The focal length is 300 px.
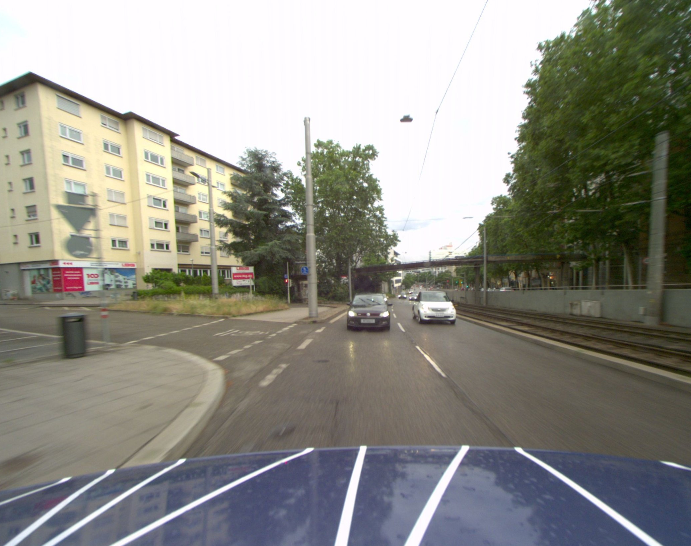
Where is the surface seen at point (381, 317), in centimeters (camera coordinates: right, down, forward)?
(150, 179, 1193)

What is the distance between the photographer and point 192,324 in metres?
14.7

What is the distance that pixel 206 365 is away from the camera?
7.09 meters

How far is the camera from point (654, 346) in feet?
27.0

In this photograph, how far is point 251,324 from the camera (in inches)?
569

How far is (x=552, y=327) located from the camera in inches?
521

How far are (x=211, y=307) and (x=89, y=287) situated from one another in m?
25.8

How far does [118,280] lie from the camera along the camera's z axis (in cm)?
3742

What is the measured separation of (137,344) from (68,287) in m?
31.3

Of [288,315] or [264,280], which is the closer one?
[288,315]

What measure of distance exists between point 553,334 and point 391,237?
117 ft

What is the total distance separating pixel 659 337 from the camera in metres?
9.91

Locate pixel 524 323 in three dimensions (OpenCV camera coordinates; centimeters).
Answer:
(966, 271, 1543)

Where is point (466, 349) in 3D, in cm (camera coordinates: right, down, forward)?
(341, 213, 814)

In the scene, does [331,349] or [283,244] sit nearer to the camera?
[331,349]

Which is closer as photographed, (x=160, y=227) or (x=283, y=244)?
(x=283, y=244)

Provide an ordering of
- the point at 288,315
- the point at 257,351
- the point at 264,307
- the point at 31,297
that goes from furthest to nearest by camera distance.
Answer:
the point at 31,297 > the point at 264,307 > the point at 288,315 > the point at 257,351

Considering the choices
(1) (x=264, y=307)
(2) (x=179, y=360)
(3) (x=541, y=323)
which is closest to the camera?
(2) (x=179, y=360)

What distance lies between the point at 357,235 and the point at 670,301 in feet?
103

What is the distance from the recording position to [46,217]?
32614mm

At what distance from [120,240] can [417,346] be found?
136 ft

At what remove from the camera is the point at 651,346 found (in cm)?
834

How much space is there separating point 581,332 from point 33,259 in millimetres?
47589
